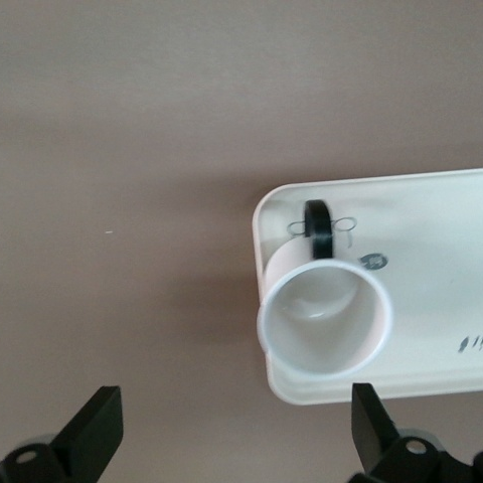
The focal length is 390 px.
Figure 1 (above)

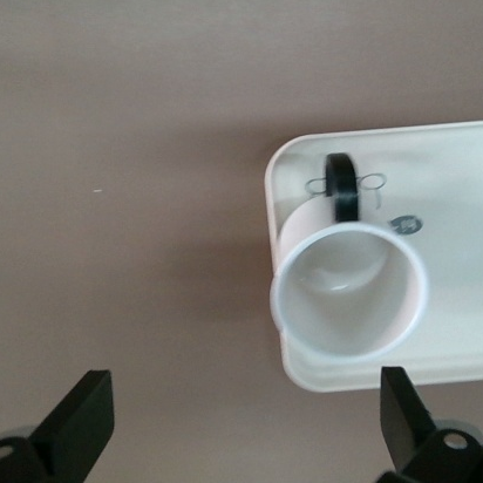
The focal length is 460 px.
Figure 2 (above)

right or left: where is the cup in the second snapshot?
right

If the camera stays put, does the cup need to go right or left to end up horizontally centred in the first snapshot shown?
left

